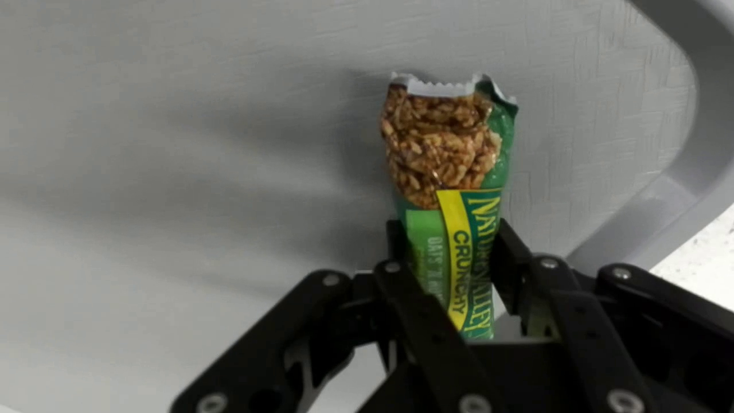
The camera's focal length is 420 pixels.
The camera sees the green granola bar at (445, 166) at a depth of 137 mm.
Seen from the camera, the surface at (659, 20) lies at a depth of 142 mm.
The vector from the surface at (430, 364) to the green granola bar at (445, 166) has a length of 74 mm.
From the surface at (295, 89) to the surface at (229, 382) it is 112 mm.
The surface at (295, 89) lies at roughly 162 mm from the camera.
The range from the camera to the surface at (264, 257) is 200 mm.
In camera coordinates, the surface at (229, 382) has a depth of 83 mm.
